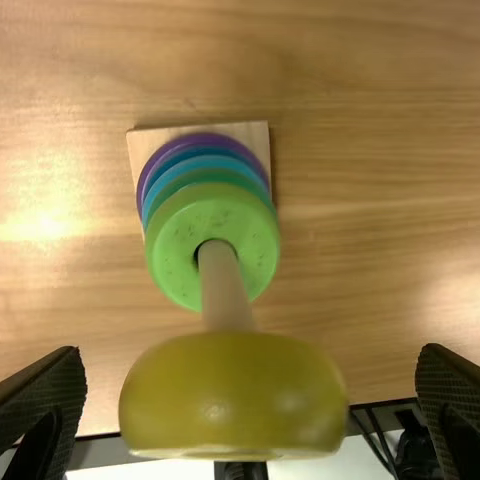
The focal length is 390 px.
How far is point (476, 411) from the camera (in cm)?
6.3
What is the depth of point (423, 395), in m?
0.08
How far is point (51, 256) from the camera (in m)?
0.26
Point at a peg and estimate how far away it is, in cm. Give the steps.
Pixel: (224, 285)
Edges: (201, 288), (243, 284)
Size in pixels = sqrt((243 - 201)^2 + (288 - 284)^2) = 42 px
Real size ≈ 1.3 cm
Distance from the camera = focal length * real size / size in pixels = 390 * 1.3 / 42 = 12.1 cm
